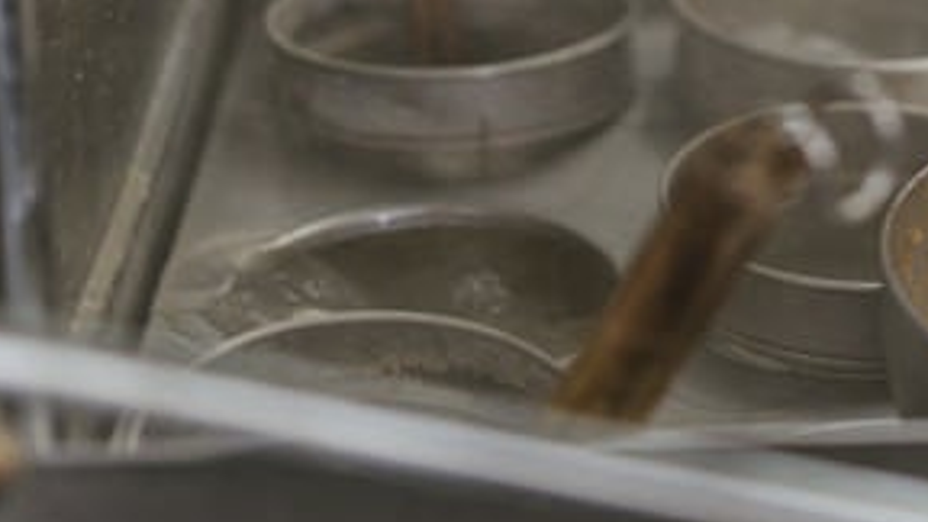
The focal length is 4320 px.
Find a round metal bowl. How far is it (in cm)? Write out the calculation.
Pixel: (378, 365)
Opposite edges: (117, 433), (555, 362)
Span in pixels = √((555 - 117)² + (433 - 362)²) = 444 px
Physical span ≈ 13.6 cm
Depth = focal length × physical span / span in pixels = 4320 × 13.6 / 444 = 132.3 cm
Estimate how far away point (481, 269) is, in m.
1.398
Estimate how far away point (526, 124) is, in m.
1.451
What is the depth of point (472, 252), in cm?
140.5
